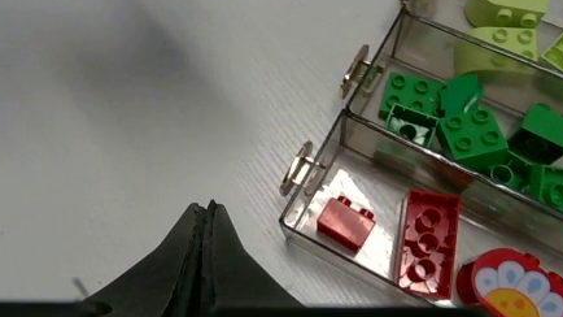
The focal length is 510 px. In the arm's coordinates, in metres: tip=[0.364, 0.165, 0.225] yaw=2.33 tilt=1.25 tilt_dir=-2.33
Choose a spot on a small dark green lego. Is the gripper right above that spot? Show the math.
Small dark green lego: pixel (546, 135)
Going straight down, the gripper lands at: (261, 293)
Gap right in the picture ≈ 0.180 m
Gap up in the picture ≈ 0.088 m
Picture right, in the arm's axes = (cos(yaw), sin(yaw)) = (cos(2.33), sin(2.33)) = (-0.688, 0.725)
Picture up, in the arm's axes = (-sin(yaw), cos(yaw)) = (-0.725, -0.688)
Move = gap right * picture right + gap up * picture up = 0.180 * (-0.688, 0.725) + 0.088 * (-0.725, -0.688) = (-0.188, 0.070) m
New position = tip + move = (0.364, 0.165) + (-0.188, 0.070) = (0.176, 0.235) m
Length of the move = sqrt((-0.188)^2 + 0.070^2) = 0.201 m
Lined up (within 0.02 m)? 0.201 >= 0.02, so no
